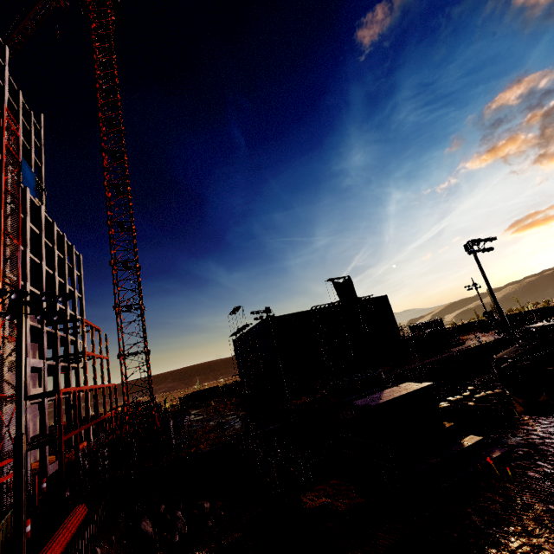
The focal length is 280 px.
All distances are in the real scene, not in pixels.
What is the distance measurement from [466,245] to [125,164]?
3783 centimetres

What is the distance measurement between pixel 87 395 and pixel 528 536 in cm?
3776

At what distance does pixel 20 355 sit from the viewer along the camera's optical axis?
447 inches

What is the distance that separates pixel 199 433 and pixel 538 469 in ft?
93.8

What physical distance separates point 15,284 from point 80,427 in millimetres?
18259

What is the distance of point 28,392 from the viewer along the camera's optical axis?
27.0 metres

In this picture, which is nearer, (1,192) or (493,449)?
(493,449)

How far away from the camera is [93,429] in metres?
52.5

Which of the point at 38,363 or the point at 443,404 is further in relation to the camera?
the point at 38,363

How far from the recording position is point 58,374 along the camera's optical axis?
3431 cm

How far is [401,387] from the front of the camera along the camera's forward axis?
50.7ft

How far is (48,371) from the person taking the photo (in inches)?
1551

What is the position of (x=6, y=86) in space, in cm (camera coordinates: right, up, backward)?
(-3931, 2773, -4025)

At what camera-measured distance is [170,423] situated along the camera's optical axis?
27.4 meters

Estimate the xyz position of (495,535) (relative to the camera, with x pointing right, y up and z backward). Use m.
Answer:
(6.34, -7.49, -8.03)

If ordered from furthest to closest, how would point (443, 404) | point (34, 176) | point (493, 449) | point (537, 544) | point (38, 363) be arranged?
point (34, 176) > point (38, 363) > point (443, 404) > point (493, 449) > point (537, 544)

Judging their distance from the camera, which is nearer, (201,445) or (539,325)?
(539,325)

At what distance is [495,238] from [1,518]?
37.4 metres

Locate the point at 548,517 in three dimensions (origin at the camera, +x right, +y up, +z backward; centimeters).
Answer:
(804, -711, -820)

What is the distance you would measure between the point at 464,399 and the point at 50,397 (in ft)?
128

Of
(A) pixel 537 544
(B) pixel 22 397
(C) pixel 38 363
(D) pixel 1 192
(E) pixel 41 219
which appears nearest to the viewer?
(A) pixel 537 544

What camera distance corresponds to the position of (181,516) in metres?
18.8

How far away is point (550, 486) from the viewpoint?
30.6 ft
